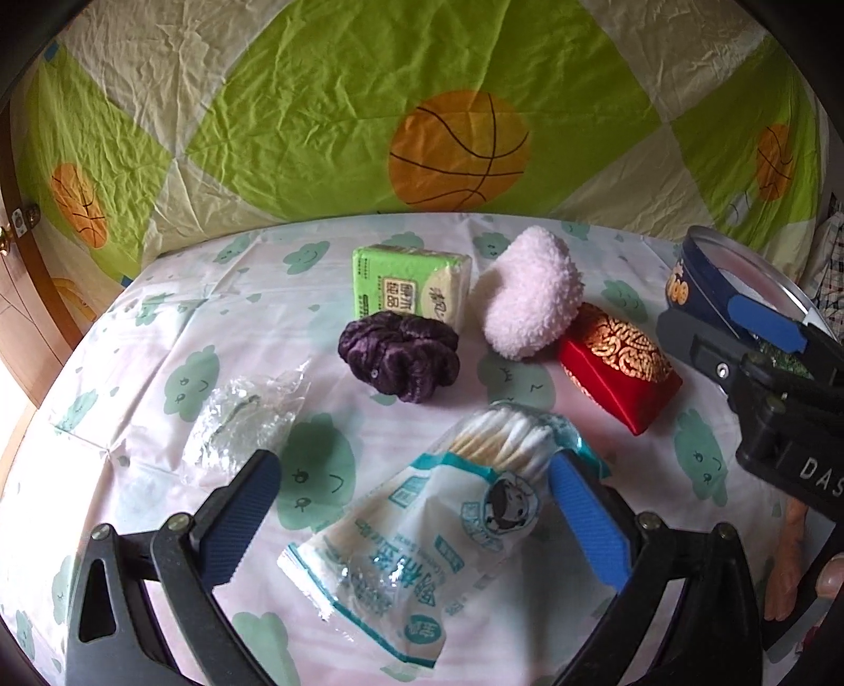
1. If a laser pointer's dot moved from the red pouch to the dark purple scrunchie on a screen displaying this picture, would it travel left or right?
Left
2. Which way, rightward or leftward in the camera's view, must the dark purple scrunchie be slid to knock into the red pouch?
Rightward
